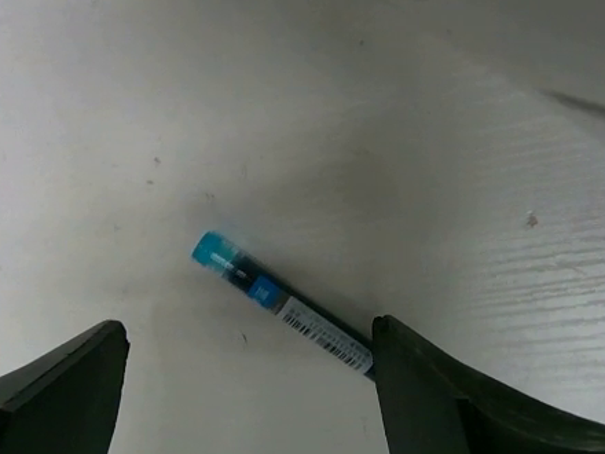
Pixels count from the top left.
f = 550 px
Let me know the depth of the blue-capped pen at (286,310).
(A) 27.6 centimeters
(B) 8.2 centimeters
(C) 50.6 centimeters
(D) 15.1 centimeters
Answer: (D) 15.1 centimeters
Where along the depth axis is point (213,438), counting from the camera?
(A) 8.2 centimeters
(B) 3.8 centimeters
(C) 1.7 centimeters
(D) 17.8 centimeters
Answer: (D) 17.8 centimeters
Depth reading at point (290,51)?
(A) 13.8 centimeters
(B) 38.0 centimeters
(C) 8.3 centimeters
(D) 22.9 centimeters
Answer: (A) 13.8 centimeters
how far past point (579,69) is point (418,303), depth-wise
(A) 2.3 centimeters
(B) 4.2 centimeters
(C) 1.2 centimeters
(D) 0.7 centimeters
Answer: (A) 2.3 centimeters
